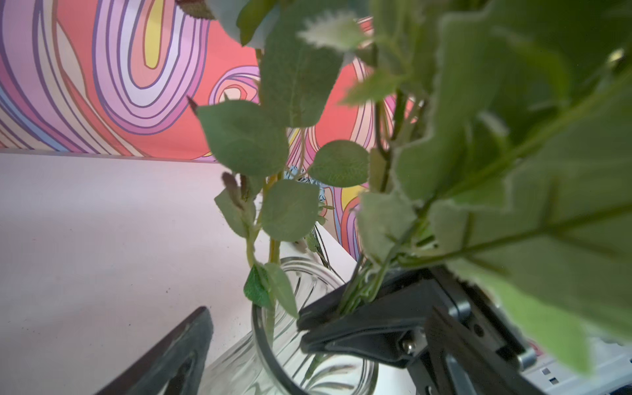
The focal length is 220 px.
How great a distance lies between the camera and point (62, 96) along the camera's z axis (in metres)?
0.368

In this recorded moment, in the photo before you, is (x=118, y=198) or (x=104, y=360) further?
(x=118, y=198)

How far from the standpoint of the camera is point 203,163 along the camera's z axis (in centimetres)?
61.3

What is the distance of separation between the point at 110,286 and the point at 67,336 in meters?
0.059

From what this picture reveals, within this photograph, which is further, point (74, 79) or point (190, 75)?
point (190, 75)

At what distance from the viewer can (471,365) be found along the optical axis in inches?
2.61

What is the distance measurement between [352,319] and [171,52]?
22.07 inches

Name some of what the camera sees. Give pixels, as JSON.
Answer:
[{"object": "vase", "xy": [264, 344]}]

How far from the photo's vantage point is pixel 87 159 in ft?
1.328

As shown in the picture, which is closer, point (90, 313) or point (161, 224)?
point (90, 313)

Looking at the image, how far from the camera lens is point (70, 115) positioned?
389mm

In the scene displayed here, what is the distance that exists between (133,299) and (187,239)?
125 mm

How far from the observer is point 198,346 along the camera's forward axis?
8.4 centimetres

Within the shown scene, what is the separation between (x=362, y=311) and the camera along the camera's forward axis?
0.403ft

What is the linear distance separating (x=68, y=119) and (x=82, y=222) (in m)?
0.203

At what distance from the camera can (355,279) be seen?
131 mm

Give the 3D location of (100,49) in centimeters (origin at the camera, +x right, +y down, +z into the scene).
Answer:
(-36.5, -22.7, 36.9)

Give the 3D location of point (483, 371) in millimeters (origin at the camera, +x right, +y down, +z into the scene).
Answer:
(47, 47, 62)
